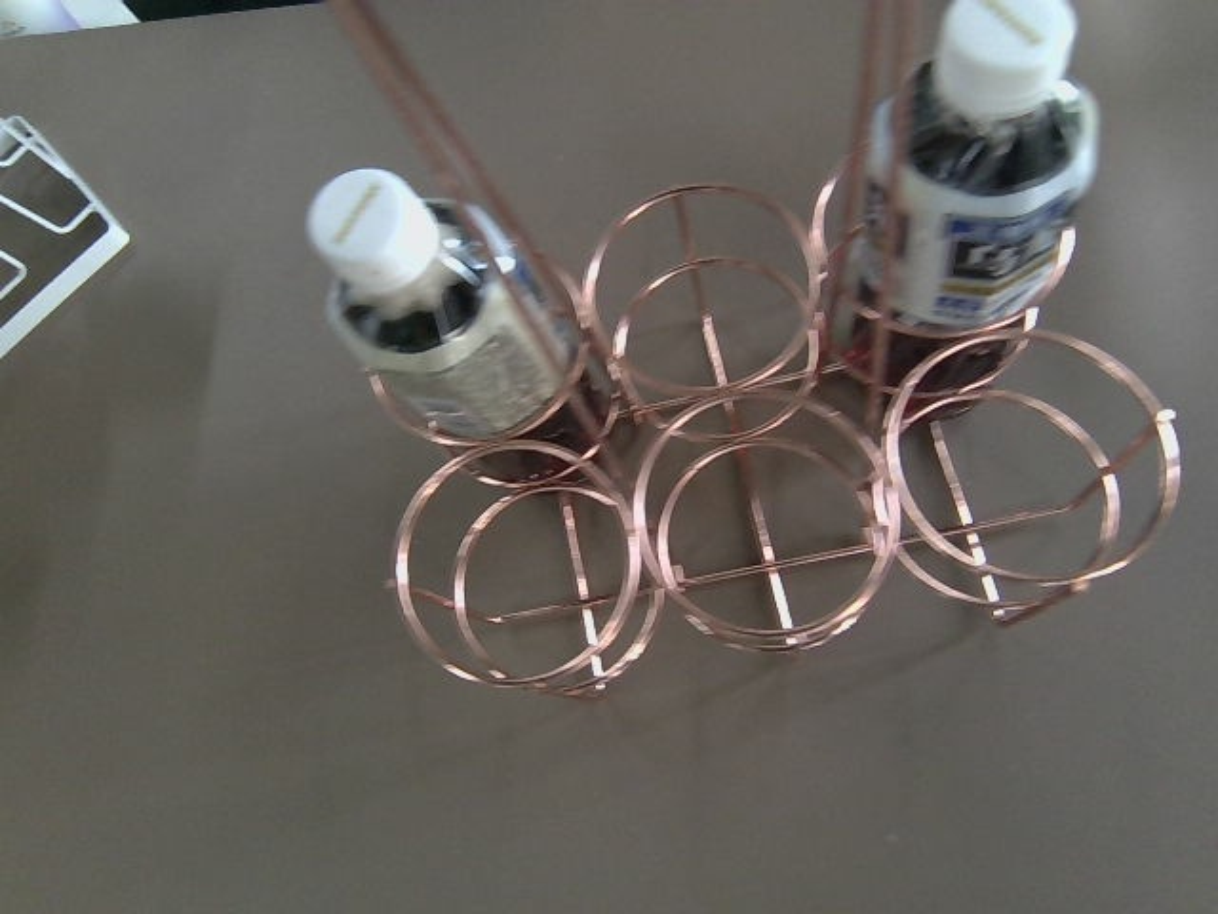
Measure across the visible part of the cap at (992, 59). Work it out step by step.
Actual span ≈ 3.7 cm
Edge pixels: (937, 59), (1068, 59)
Span in pixels = 1068 − 937 = 131 px
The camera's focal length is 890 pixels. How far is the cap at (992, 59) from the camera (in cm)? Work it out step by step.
Depth = focal length × actual span / span in pixels = 890 × 3.7 / 131 = 25.1 cm
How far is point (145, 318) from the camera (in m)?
0.507
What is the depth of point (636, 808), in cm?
38.5
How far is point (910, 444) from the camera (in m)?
0.432
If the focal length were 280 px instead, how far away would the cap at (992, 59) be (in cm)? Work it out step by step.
Depth = focal length × actual span / span in pixels = 280 × 3.7 / 131 = 7.9 cm
